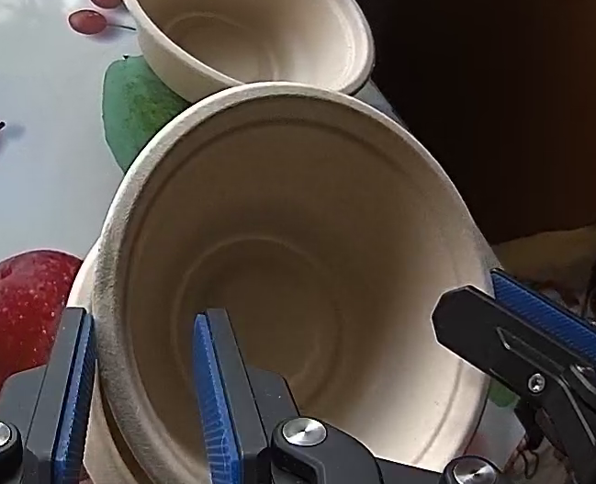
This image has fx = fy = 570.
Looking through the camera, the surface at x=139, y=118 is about 9.7 inches away.
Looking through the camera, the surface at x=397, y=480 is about 3.3 inches away.
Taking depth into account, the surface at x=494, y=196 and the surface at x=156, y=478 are 37.0 inches apart.
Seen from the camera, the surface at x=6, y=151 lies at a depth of 7.9 inches.
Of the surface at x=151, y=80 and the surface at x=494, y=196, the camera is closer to the surface at x=151, y=80.
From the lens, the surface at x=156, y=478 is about 4.6 inches away.
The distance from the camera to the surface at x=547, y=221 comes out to 36.4 inches.
